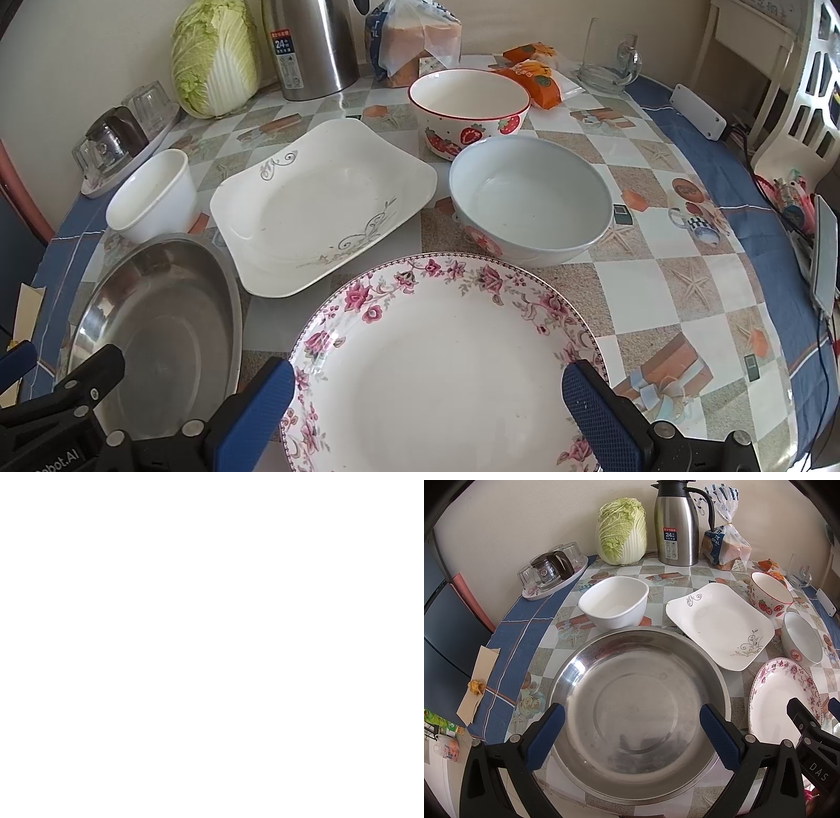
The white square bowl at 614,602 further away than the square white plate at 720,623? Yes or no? yes
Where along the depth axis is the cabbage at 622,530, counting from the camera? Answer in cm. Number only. 30.4
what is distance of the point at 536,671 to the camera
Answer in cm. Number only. 26.5
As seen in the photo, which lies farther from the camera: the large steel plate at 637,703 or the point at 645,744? large steel plate at 637,703
